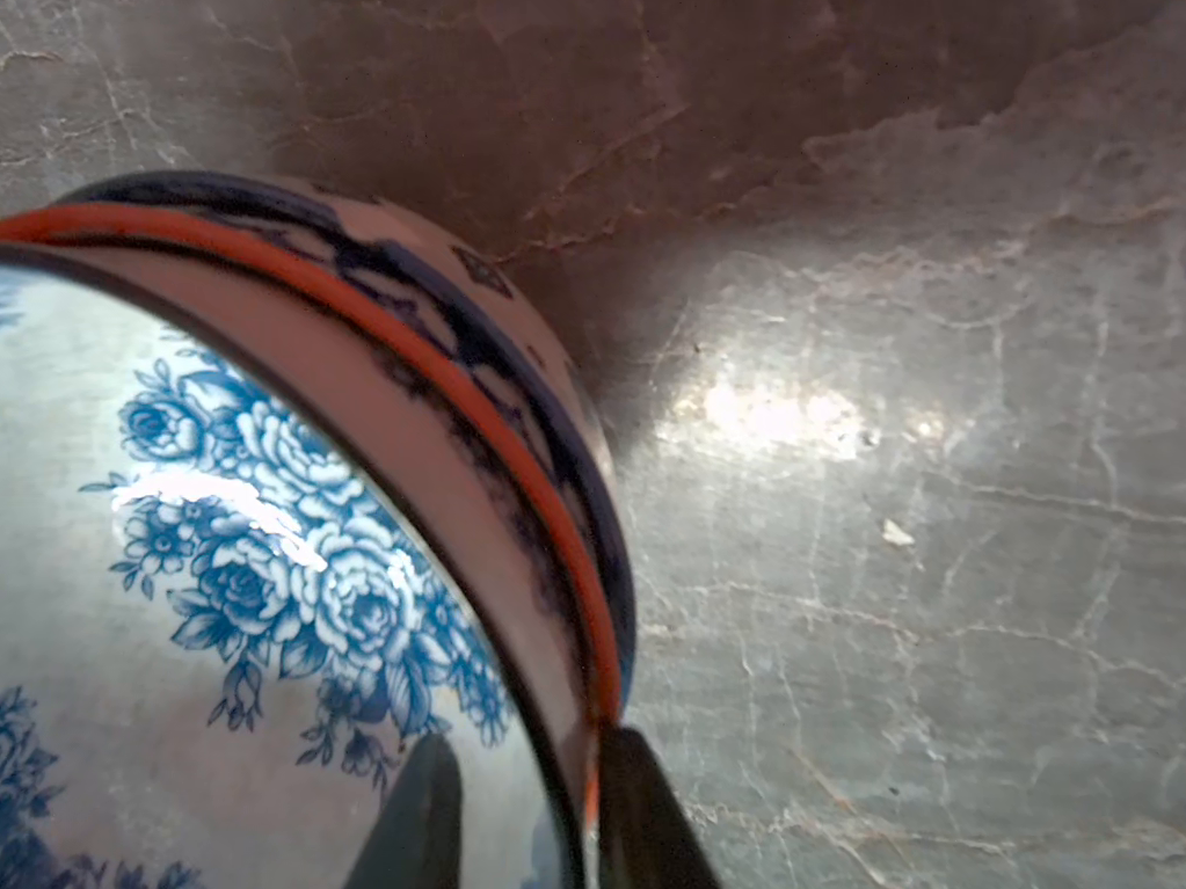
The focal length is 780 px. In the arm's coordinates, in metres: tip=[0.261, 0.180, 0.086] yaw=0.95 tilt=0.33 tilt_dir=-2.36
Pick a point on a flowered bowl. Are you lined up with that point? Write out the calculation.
Flowered bowl: at (404, 278)
Where the gripper would land: (640, 449)
Error right in the picture ≈ -0.019 m
Error up in the picture ≈ 0.054 m
Picture right, in the arm's axes = (cos(yaw), sin(yaw)) = (cos(0.95), sin(0.95)) = (0.582, 0.813)
Picture up, in the arm's axes = (-sin(yaw), cos(yaw)) = (-0.813, 0.582)
Move = error right * picture right + error up * picture up = -0.019 * (0.582, 0.813) + 0.054 * (-0.813, 0.582) = (-0.055, 0.016) m
New position = tip + move = (0.261, 0.180) + (-0.055, 0.016) = (0.206, 0.196) m
Distance to move = sqrt((-0.055)^2 + 0.016^2) = 0.057 m
Lined up (within 0.02 m)? 0.057 >= 0.02, so no
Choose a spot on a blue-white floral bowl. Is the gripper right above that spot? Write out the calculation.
Blue-white floral bowl: at (155, 626)
Where the gripper would land: (640, 449)
Error right in the picture ≈ -0.074 m
Error up in the picture ≈ -0.016 m
Picture right, in the arm's axes = (cos(yaw), sin(yaw)) = (cos(0.95), sin(0.95)) = (0.582, 0.813)
Picture up, in the arm's axes = (-sin(yaw), cos(yaw)) = (-0.813, 0.582)
Move = error right * picture right + error up * picture up = -0.074 * (0.582, 0.813) + (-0.016) * (-0.813, 0.582) = (-0.030, -0.069) m
New position = tip + move = (0.261, 0.180) + (-0.030, -0.069) = (0.231, 0.111) m
Distance to move = sqrt((-0.030)^2 + (-0.069)^2) = 0.075 m
Lined up (within 0.02 m)? 0.075 >= 0.02, so no
